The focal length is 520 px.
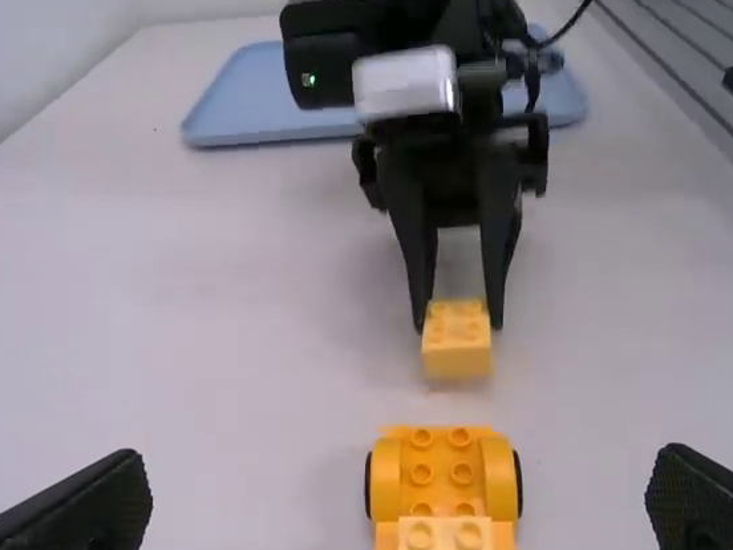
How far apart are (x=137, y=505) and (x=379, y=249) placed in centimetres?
26.9

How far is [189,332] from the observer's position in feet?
1.02

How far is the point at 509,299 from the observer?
301 millimetres

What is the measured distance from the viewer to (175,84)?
0.64m

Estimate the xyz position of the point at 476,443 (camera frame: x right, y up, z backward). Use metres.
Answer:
(0.046, -0.070, -0.212)

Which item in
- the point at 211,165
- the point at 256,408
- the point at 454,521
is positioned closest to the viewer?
the point at 454,521

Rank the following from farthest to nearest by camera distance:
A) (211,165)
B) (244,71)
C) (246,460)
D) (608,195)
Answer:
(244,71) > (211,165) > (608,195) > (246,460)

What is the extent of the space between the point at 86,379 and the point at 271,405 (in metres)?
0.11

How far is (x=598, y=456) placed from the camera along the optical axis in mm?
221

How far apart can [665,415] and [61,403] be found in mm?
305

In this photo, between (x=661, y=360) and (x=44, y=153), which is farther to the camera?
(x=44, y=153)

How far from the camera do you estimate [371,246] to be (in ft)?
1.16

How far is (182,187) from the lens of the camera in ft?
1.45

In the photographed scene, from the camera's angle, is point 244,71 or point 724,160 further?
point 244,71

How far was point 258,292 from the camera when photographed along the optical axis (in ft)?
1.08

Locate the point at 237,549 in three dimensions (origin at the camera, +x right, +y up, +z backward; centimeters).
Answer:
(-5.3, -11.2, -21.1)

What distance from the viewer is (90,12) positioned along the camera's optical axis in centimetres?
73.8

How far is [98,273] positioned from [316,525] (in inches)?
9.66

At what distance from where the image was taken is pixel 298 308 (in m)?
0.32

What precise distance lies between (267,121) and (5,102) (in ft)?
1.00

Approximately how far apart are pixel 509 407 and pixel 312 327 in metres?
0.12

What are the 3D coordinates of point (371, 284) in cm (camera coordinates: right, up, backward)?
(0.3, -0.6, -32.4)

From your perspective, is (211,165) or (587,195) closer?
(587,195)
